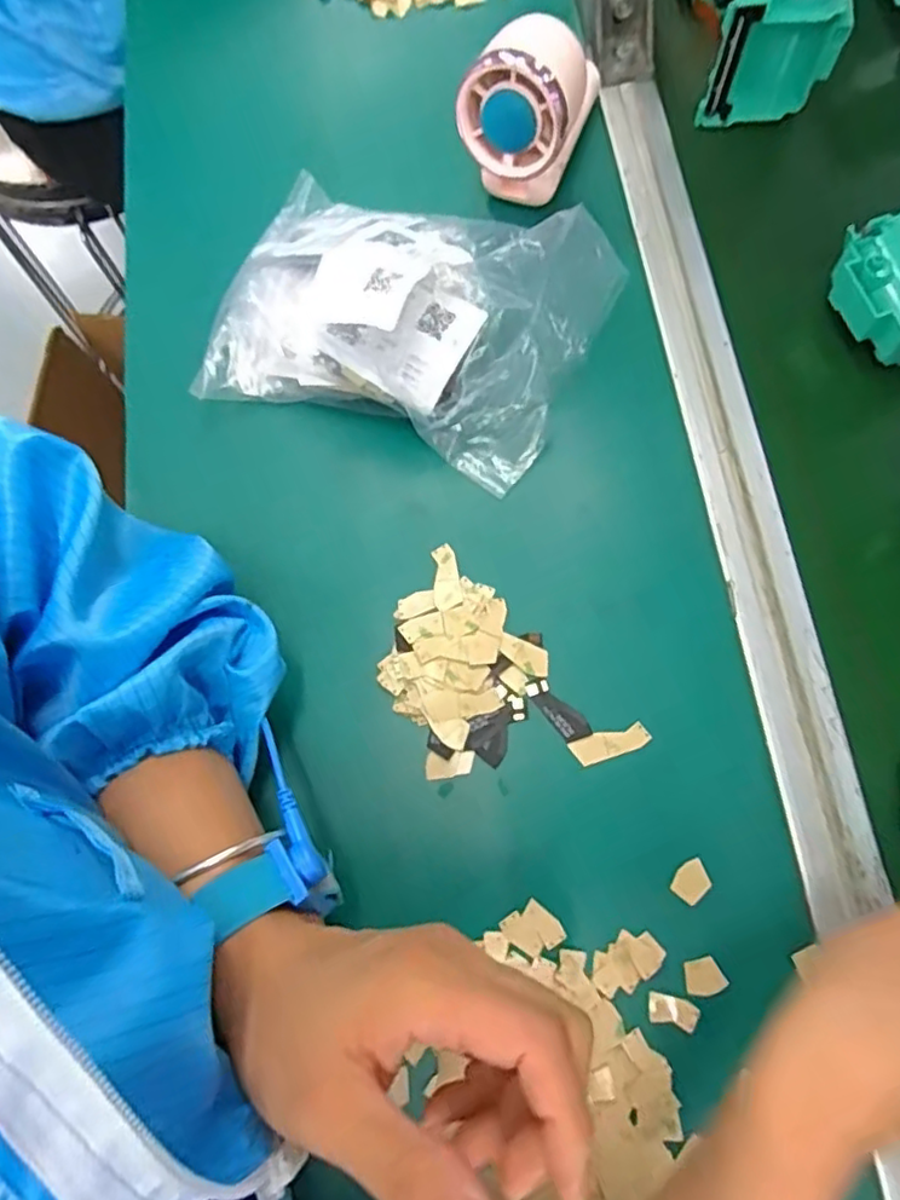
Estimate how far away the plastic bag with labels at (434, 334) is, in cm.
37.1
